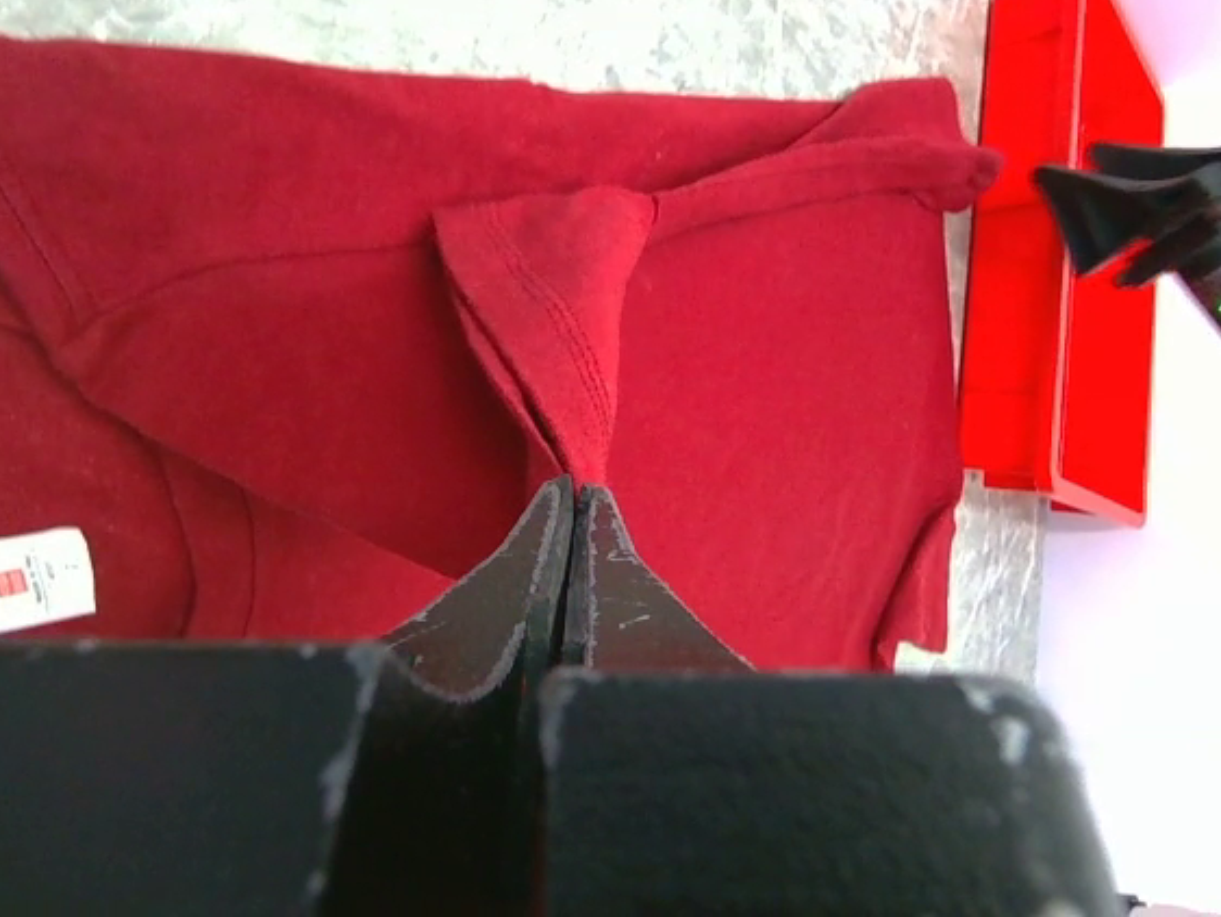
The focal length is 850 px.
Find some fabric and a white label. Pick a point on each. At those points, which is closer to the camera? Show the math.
Fabric: at (272, 324), depth ≈ 26.6 cm
White label: at (35, 579), depth ≈ 22.3 cm
Compare the depths: 22.3 < 26.6
Answer: white label
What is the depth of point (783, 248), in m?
0.48
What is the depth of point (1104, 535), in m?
0.82
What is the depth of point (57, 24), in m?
0.23
